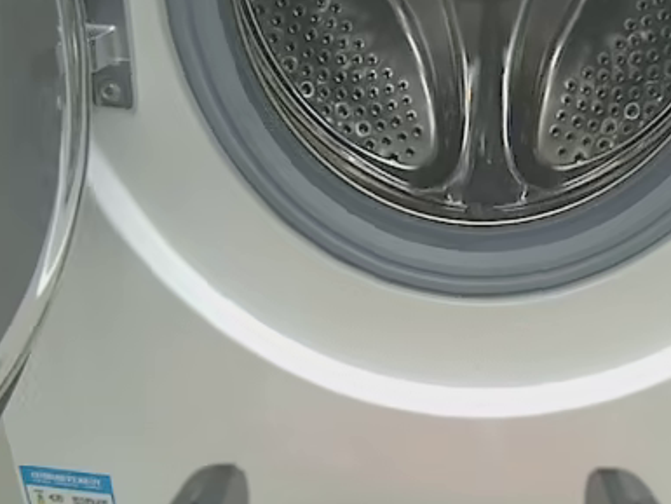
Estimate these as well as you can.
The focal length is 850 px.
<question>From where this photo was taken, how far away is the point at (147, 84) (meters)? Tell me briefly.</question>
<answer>The point at (147, 84) sits 0.492 meters from the camera.</answer>
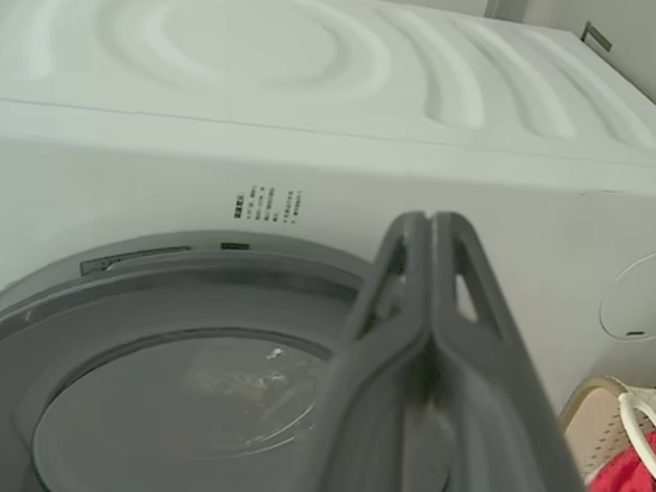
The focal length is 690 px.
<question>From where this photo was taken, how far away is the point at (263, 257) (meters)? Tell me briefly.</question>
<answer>The point at (263, 257) sits 0.488 meters from the camera.</answer>
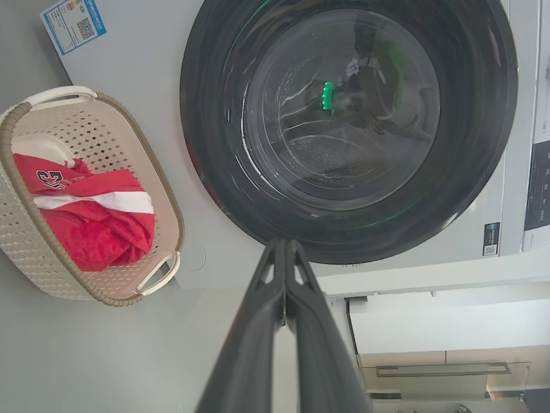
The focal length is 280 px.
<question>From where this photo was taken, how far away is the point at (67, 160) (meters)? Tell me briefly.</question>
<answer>The point at (67, 160) sits 0.439 meters from the camera.</answer>
